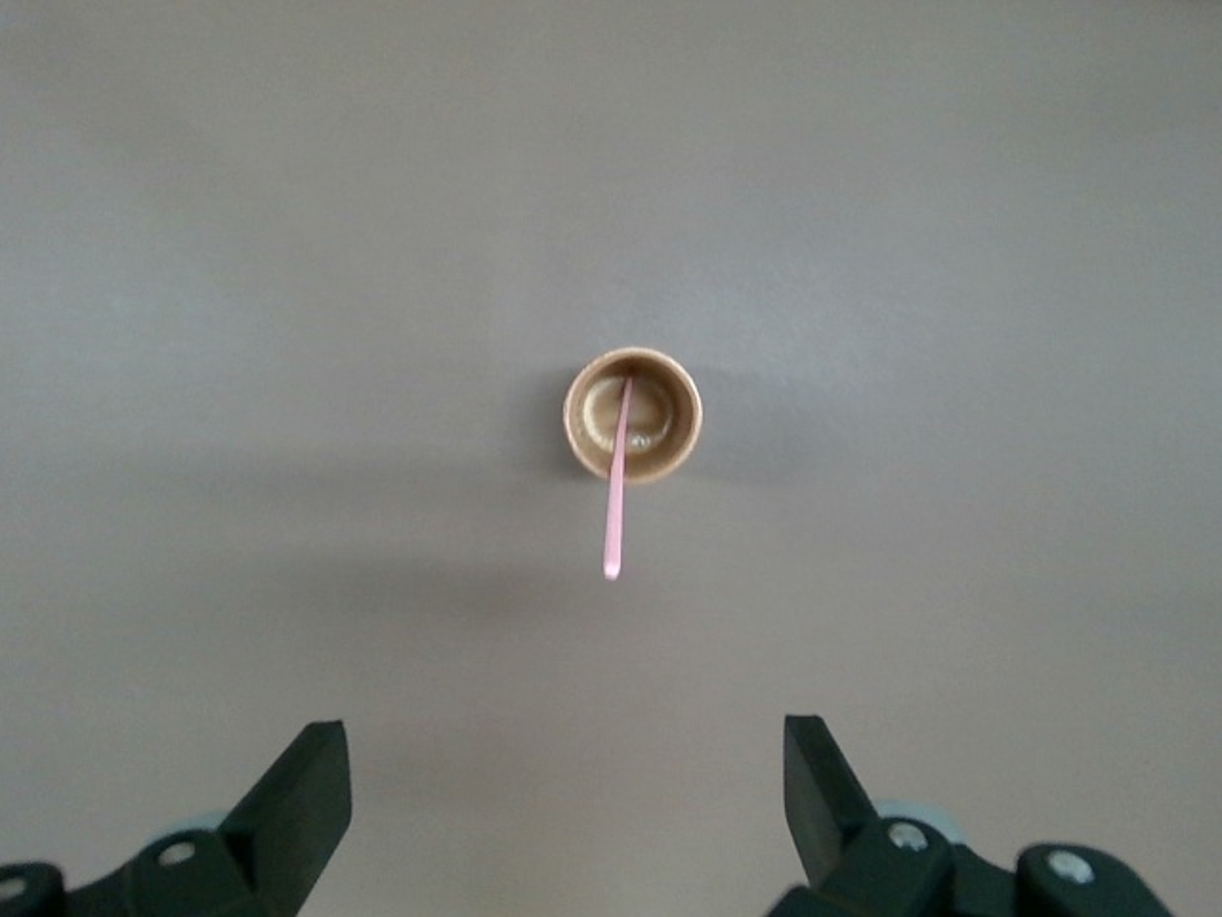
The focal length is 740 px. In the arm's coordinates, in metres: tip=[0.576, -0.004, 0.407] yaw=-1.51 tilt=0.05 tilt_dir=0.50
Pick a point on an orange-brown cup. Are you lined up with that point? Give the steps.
Orange-brown cup: pixel (663, 411)
Going straight down, the gripper lands at: (607, 501)
Gap right in the picture ≈ 0.042 m
Gap up in the picture ≈ 0.069 m
Picture right, in the arm's axes = (cos(yaw), sin(yaw)) = (cos(-1.51), sin(-1.51)) = (0.061, -0.998)
Picture up, in the arm's axes = (-sin(yaw), cos(yaw)) = (0.998, 0.061)
Move = gap right * picture right + gap up * picture up = 0.042 * (0.061, -0.998) + 0.069 * (0.998, 0.061) = (0.071, -0.038) m
New position = tip + move = (0.576, -0.004) + (0.071, -0.038) = (0.647, -0.042) m
Distance to move = sqrt(0.071^2 + (-0.038)^2) = 0.081 m
Lined up (within 0.02 m)? 0.081 >= 0.02, so no
